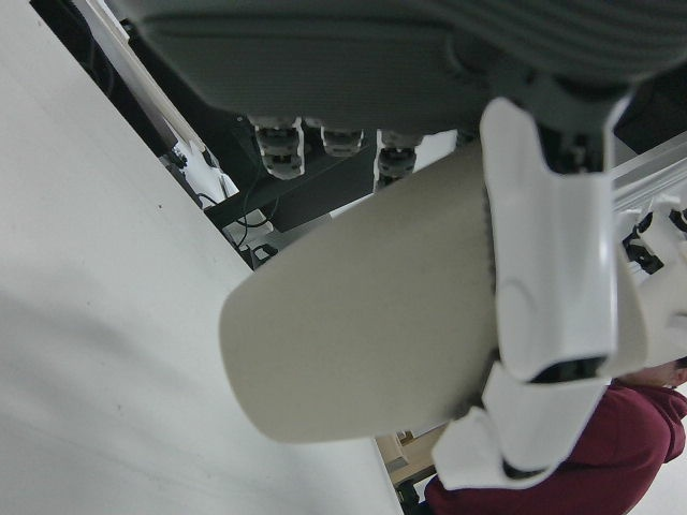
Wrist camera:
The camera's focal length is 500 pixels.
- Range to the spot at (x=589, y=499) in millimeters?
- The spot at (x=589, y=499) sits about 1181 mm away.
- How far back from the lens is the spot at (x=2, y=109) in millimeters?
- Close to 317 mm.
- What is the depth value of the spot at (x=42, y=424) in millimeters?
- Roughly 226 mm from the viewpoint.
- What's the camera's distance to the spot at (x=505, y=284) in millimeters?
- The spot at (x=505, y=284) sits about 85 mm away.
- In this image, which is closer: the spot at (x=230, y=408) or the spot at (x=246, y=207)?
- That's the spot at (x=230, y=408).
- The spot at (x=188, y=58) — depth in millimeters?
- About 77 mm.
